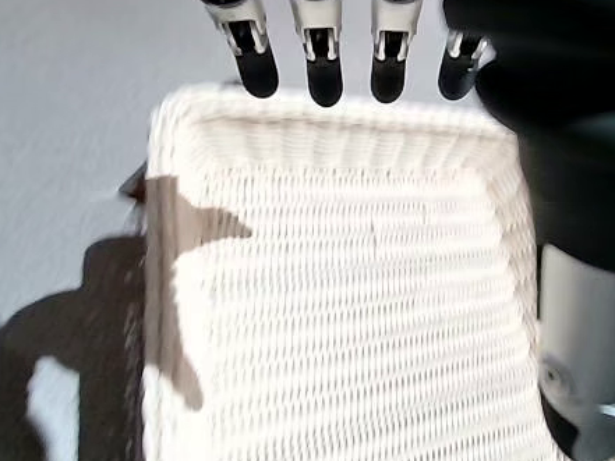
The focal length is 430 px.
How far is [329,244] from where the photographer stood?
0.374 metres

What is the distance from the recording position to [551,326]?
89 millimetres

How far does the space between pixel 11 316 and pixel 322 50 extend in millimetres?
328

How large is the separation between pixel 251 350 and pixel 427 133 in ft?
0.782

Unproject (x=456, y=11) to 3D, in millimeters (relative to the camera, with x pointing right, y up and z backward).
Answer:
(23, 34, -66)

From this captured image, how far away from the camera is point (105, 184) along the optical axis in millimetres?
401

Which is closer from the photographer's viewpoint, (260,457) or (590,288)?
(590,288)

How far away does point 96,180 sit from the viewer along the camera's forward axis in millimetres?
401

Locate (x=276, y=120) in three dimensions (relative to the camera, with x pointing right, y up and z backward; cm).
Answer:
(-2.3, 8.6, -33.7)

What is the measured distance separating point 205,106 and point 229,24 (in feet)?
0.615

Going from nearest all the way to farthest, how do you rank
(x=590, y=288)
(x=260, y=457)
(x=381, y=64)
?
1. (x=590, y=288)
2. (x=381, y=64)
3. (x=260, y=457)

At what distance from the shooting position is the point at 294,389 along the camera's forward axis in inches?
12.71

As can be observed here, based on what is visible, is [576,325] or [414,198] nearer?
[576,325]

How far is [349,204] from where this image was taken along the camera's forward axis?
1.293 feet

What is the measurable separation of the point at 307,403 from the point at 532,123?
0.976 feet

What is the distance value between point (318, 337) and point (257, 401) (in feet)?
0.211

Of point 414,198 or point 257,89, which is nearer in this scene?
point 257,89

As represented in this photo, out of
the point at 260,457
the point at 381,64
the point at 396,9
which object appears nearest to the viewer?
the point at 396,9

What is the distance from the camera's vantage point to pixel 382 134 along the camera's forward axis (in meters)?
0.373

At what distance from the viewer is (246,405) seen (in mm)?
309

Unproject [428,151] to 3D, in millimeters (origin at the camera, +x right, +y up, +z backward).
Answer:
(115, 76, -405)

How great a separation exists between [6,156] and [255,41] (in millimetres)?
349

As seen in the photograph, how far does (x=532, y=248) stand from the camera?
423mm
